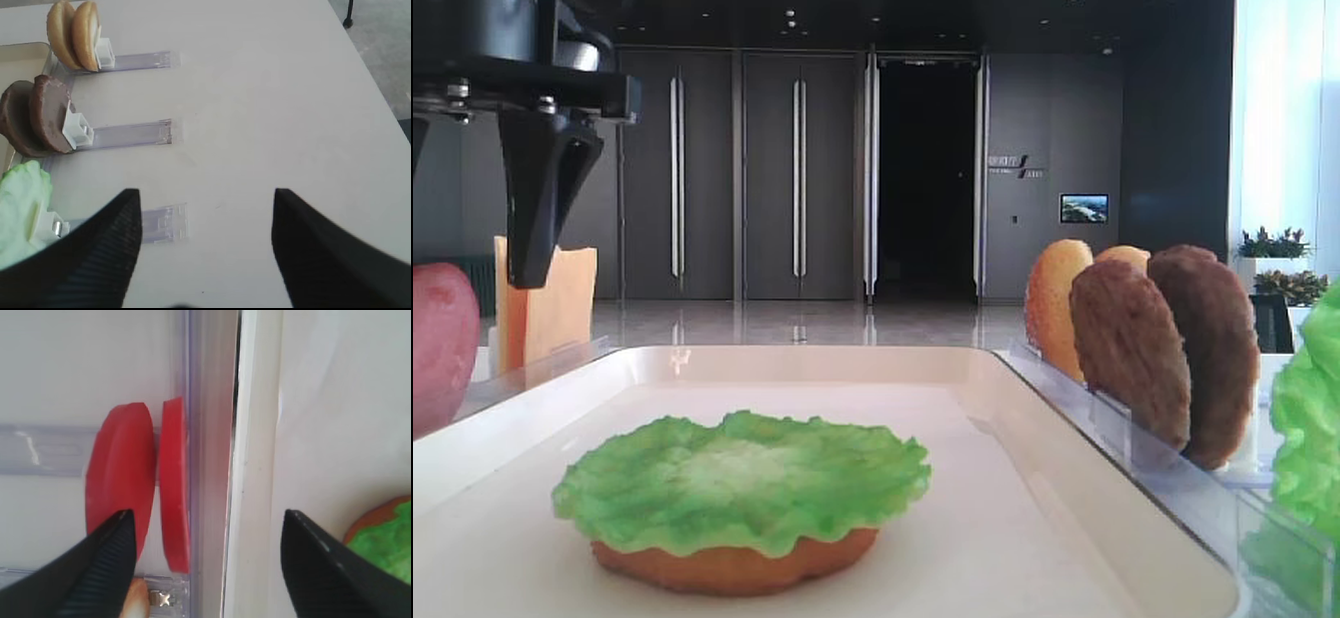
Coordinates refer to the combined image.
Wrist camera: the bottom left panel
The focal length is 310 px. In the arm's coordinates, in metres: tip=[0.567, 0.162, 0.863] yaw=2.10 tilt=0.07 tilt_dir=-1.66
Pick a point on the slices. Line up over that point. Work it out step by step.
Slices: at (122, 476)
Going straight down, the gripper lands at: (214, 452)
Gap right in the picture ≈ -0.036 m
Gap up in the picture ≈ 0.014 m (measured parallel to the ground, though from here the point appears below the landing spot)
Picture right, in the arm's axes = (cos(yaw), sin(yaw)) = (cos(2.10), sin(2.10)) = (-0.505, 0.863)
Picture up, in the arm's axes = (-sin(yaw), cos(yaw)) = (-0.863, -0.505)
Move = gap right × picture right + gap up × picture up = -0.036 × (-0.505, 0.863) + 0.014 × (-0.863, -0.505) = (0.006, -0.038) m
Goal = tip + move = (0.567, 0.162) + (0.006, -0.038) = (0.573, 0.124) m
Distance to move = √(0.006² + (-0.038)²) = 0.038 m
Lined up to begin with (within 0.02 m)? 0.038 ≥ 0.02, so no
